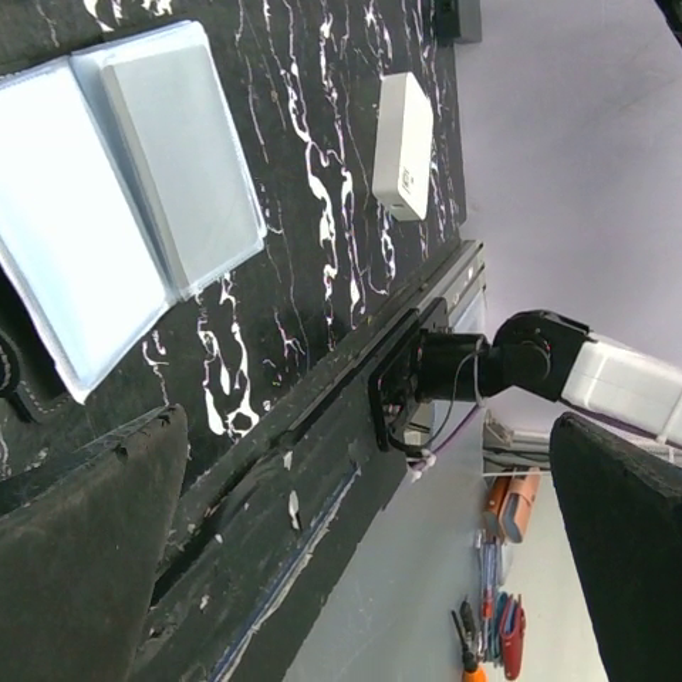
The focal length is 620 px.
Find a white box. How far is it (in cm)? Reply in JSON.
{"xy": [405, 125], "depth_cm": 47.9}
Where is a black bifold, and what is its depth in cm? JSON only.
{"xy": [90, 185], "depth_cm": 20.6}
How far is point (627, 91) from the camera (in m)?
0.672
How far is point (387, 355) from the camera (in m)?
0.507
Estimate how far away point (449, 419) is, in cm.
69.6
